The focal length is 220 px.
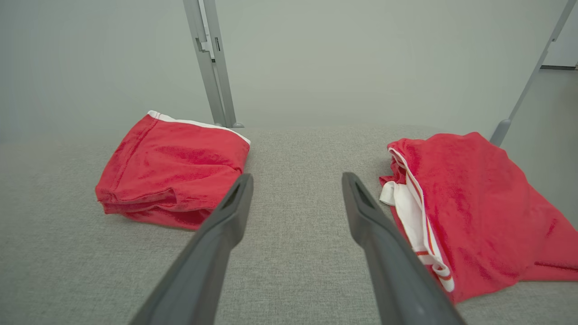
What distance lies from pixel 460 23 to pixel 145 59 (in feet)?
2.982

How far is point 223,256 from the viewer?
2.88 inches

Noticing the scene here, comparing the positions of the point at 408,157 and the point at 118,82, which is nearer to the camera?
the point at 408,157

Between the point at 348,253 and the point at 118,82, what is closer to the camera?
the point at 348,253

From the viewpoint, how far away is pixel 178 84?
70.2 centimetres

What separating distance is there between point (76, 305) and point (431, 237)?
0.328m

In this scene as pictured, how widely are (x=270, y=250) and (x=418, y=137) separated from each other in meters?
0.355

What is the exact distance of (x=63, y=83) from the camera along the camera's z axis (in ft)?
2.307

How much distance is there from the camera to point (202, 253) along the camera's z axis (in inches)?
2.65

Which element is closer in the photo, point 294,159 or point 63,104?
point 294,159

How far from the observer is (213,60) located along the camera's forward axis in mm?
664

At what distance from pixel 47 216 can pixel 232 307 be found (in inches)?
10.74

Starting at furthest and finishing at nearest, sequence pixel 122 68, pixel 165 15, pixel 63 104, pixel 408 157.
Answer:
pixel 63 104 > pixel 122 68 > pixel 165 15 > pixel 408 157

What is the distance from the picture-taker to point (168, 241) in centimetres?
23.5

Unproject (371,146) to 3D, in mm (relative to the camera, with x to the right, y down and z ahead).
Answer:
(145, -27, 385)

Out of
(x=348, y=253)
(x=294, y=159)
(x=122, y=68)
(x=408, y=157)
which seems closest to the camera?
(x=348, y=253)

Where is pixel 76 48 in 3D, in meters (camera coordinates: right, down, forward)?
(-0.639, -0.343, 0.642)

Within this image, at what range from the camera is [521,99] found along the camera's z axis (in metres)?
0.698

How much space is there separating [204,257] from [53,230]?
1.032 feet

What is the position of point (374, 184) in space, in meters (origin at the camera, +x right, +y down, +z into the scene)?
(0.117, 0.030, 0.301)

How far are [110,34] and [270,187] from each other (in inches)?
27.92

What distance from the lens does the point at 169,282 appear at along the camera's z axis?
0.058 meters

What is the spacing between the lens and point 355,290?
0.643 feet
